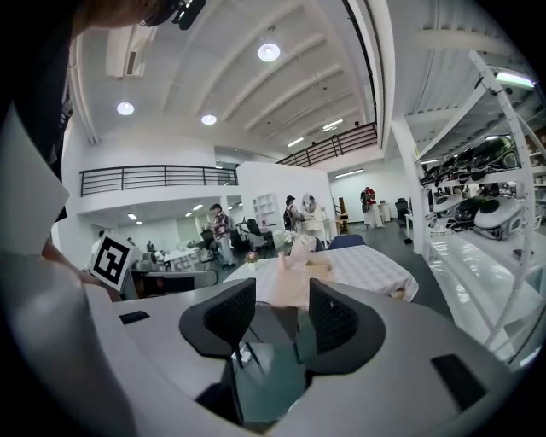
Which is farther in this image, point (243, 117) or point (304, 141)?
point (304, 141)

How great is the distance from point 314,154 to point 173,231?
8458mm

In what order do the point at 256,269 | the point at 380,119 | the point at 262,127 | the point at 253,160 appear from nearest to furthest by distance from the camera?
1. the point at 256,269
2. the point at 380,119
3. the point at 262,127
4. the point at 253,160

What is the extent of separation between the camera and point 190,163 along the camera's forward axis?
174.40 inches

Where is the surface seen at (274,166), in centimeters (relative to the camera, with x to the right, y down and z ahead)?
(-5.8, -176.2, 423.8)

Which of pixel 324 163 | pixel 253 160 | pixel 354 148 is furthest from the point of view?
pixel 253 160

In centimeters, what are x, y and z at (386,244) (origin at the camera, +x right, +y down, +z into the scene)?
(249.5, 61.2, 234.3)

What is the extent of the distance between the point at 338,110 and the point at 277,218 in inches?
254.54

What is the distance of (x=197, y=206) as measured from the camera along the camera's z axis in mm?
5709

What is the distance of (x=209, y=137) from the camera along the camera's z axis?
16.293 ft

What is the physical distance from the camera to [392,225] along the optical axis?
11.382ft

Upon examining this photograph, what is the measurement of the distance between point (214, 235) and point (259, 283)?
2.743 metres

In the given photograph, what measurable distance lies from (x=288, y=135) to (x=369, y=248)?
318.84 inches

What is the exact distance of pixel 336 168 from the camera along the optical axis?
168.52 inches

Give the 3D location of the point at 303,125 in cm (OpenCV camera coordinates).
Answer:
(154.7, -519.4, 633.9)

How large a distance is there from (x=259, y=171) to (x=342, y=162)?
3.037m

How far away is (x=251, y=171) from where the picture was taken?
16.152ft

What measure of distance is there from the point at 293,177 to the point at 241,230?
2798 millimetres

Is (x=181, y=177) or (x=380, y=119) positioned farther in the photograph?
(x=181, y=177)

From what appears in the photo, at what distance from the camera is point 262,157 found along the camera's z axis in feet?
23.908

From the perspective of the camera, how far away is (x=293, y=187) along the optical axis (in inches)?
154.16

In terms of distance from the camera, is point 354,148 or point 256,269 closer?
point 256,269

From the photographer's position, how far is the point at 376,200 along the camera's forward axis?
427.0 centimetres
